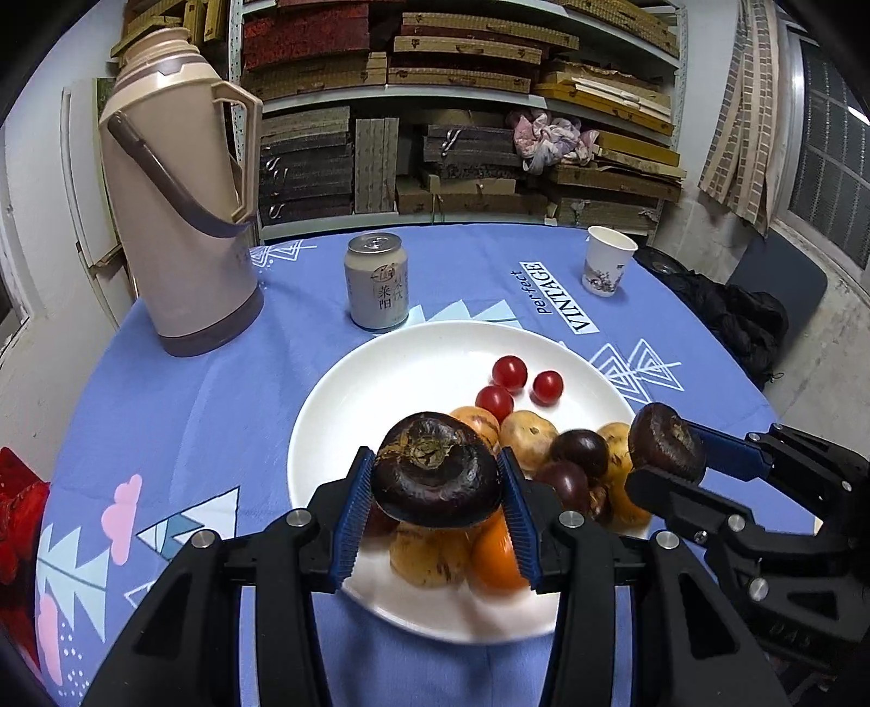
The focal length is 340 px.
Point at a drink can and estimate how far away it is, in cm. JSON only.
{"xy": [377, 280], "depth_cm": 30.6}
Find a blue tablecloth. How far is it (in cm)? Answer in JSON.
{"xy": [190, 408], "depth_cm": 26.1}
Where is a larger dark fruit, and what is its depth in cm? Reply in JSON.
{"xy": [435, 468], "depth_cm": 10.5}
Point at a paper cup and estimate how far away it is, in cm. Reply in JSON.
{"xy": [607, 261], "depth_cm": 38.6}
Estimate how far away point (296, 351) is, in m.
0.322
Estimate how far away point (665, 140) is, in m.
1.017
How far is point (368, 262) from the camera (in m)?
0.297
